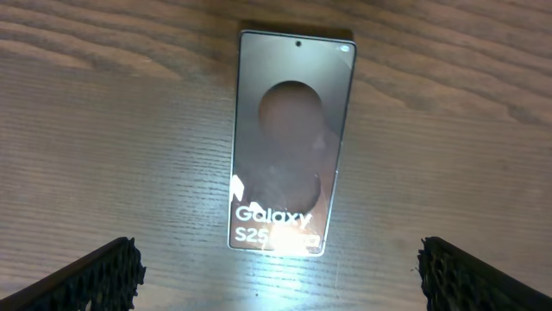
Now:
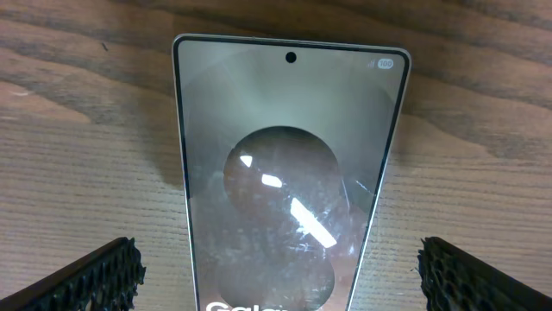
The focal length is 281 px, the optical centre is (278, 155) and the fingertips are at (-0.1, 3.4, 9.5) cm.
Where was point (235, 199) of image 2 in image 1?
[262, 128]
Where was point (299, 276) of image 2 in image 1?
[298, 185]
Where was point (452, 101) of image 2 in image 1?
[383, 74]
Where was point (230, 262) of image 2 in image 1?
[256, 171]
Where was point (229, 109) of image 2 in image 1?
[264, 71]
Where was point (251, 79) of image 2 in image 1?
[277, 55]
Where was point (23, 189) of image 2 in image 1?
[131, 123]
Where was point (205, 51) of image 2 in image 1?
[255, 39]
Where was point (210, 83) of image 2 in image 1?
[256, 57]
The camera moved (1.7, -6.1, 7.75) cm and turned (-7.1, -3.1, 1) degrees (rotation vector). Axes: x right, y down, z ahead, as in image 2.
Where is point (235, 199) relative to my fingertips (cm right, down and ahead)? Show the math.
Same point in image 1: (262, 128)
Lens distortion: small
With the camera's turn undone = (262, 128) rotated by (7.1, 3.1, -1) degrees = (276, 92)
Shift in y = 92 − 199 = -107 px
Pixels from centre = 92 − 155 = -63 px
Depth = (focal length × move down − pixels from centre × move ahead) / shift = (281 × (-6.1) − (-63) × 7.75) / (-107) = (-1714.1 − (-488.25)) / (-107) = -1225.85 / (-107) = 11.5 cm
Right of the camera = (x − centre x) × depth / focal length = (235 − 278) × 11.5 / 281 = -1.8 cm
Down from the camera = (y − centre y) × depth / focal length = (199 − 155) × 11.5 / 281 = 1.8 cm
From the fingertips = (right, down, depth) − fingertips = (-1.8, 1.8, 11.5) − (-0.1, 3.4, 9.5) = (-1.7, -1.6, 2.0) cm
Between the fingers? no
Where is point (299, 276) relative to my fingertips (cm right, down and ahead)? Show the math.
Same point in image 1: (298, 185)
Lens distortion: small
With the camera's turn undone = (298, 185) rotated by (7.1, 3.1, -1) degrees = (313, 150)
Shift in y = 150 − 276 = -126 px
Pixels from centre = 150 − 155 = -5 px
Depth = (focal length × move down − pixels from centre × move ahead) / shift = (281 × (-6.1) − (-5) × 7.75) / (-126) = (-1714.1 − (-38.75)) / (-126) = -1675.35 / (-126) = 13.3 cm
Right of the camera = (x − centre x) × depth / focal length = (299 − 278) × 13.3 / 281 = 1.0 cm
Down from the camera = (y − centre y) × depth / focal length = (276 − 155) × 13.3 / 281 = 5.7 cm
From the fingertips = (right, down, depth) − fingertips = (1.0, 5.7, 13.3) − (-0.1, 3.4, 9.5) = (1.1, 2.3, 3.8) cm
Between the fingers? no
